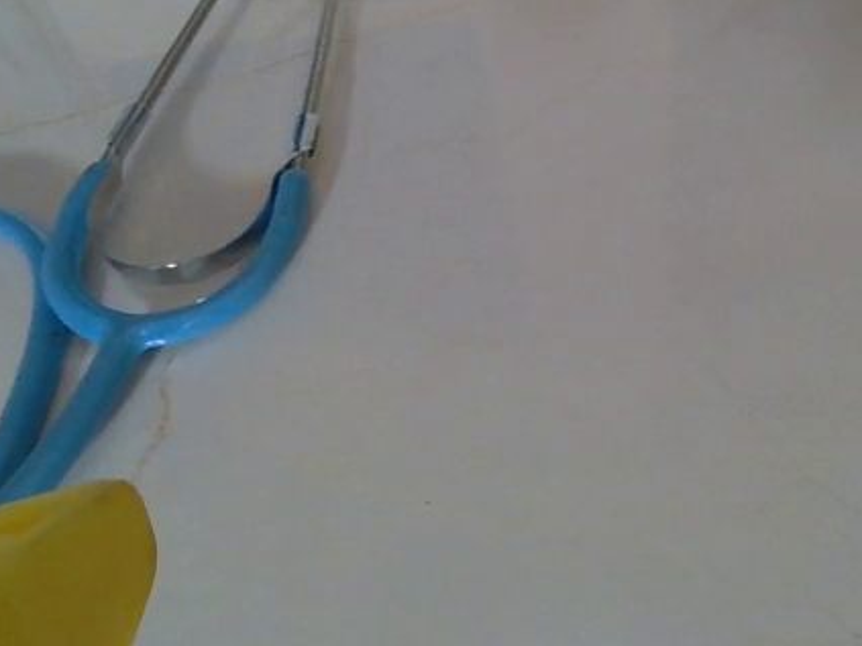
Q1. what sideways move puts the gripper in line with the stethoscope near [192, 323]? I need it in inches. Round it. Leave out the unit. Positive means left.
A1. +3

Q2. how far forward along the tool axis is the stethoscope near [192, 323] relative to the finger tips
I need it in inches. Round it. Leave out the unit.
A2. 4

